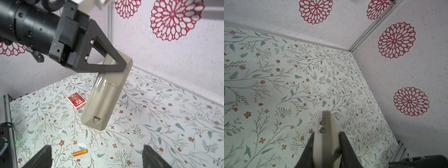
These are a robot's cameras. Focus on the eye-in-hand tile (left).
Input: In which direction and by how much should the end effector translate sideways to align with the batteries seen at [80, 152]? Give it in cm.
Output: left 5 cm
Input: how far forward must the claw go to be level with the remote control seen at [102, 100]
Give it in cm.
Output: approx. 9 cm
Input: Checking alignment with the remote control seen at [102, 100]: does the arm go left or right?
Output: right
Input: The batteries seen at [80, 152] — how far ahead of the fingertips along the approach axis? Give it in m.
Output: approx. 0.15 m
